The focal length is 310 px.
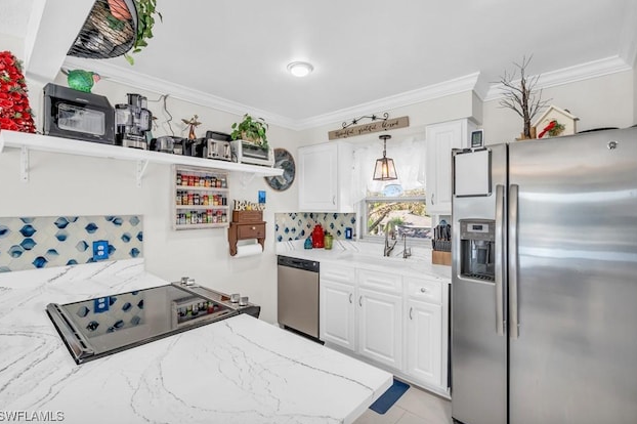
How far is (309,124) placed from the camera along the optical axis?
3525 mm

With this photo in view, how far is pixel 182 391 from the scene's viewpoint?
823mm

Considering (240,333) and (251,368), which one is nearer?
(251,368)

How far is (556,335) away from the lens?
1603mm

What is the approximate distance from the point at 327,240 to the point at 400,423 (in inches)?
74.8

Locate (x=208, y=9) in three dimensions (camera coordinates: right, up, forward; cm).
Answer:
(-56, 104, 159)

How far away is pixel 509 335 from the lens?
1.73 m

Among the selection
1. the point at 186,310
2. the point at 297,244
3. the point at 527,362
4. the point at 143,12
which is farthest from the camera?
the point at 297,244

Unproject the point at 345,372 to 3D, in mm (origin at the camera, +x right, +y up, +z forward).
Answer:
(80, -473, 923)

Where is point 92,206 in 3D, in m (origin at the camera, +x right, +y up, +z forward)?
(-1.53, 0.04, 2.12)

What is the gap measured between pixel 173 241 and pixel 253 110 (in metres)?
1.49

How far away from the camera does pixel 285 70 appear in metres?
2.27

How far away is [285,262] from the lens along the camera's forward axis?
131 inches

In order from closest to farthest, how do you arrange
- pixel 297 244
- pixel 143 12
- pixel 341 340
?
pixel 143 12
pixel 341 340
pixel 297 244

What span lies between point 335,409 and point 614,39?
2.54 metres

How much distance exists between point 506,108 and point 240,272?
2758 millimetres

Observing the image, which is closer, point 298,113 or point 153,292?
point 153,292

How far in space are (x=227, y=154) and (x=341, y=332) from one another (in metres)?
1.84

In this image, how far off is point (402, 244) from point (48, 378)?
8.99 feet

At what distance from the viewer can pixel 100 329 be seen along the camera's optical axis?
1.22 m

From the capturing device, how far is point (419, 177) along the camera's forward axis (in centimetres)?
300

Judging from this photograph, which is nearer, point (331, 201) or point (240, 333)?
point (240, 333)

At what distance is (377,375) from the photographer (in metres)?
0.92
